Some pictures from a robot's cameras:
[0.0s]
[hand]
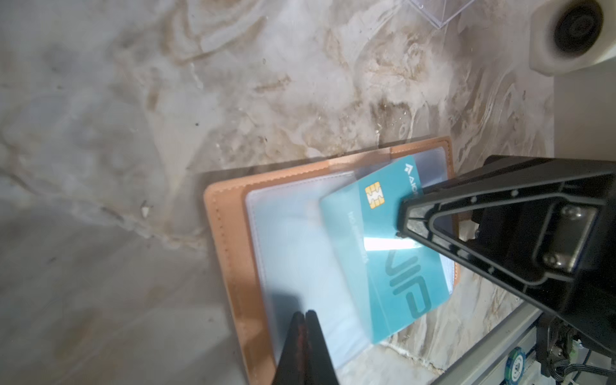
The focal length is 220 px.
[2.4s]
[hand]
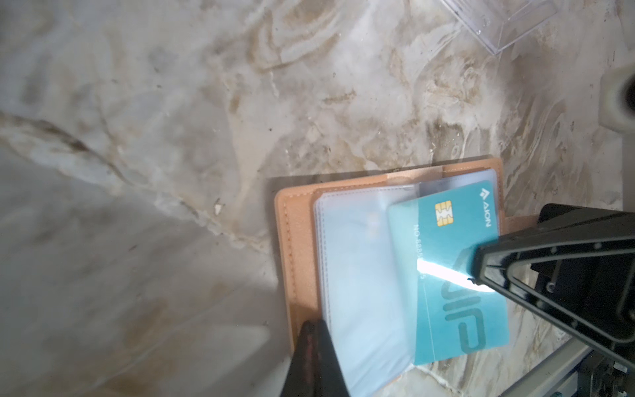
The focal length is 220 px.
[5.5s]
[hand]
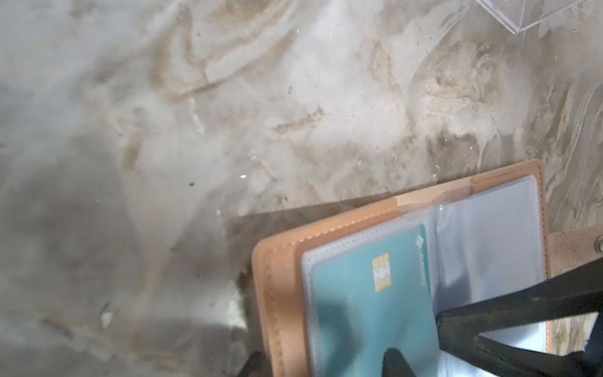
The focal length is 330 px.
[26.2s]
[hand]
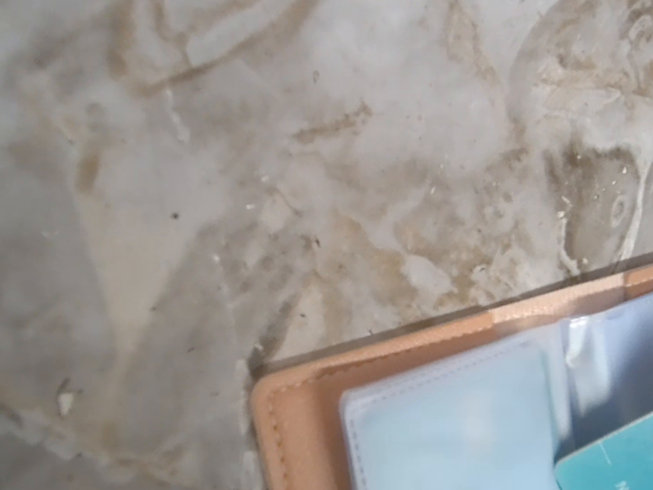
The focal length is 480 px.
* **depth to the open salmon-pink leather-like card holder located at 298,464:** 0.091 metres
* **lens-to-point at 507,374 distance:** 0.106 metres
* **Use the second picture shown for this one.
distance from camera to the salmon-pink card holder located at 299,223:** 0.094 metres
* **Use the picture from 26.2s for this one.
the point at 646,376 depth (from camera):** 0.123 metres
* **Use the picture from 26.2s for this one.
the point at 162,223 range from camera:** 0.090 metres
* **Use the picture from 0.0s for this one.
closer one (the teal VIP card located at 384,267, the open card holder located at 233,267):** The open card holder
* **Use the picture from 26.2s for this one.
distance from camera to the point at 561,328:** 0.116 metres
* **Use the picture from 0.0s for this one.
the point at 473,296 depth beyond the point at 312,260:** 0.083 metres
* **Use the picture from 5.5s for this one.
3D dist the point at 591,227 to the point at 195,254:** 0.247 metres
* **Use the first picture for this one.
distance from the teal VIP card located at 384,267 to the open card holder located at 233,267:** 0.078 metres
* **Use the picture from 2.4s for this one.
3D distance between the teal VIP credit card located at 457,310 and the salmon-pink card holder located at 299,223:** 0.096 metres
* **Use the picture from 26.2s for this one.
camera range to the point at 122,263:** 0.087 metres
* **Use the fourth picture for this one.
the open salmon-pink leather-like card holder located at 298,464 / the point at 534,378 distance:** 0.059 metres
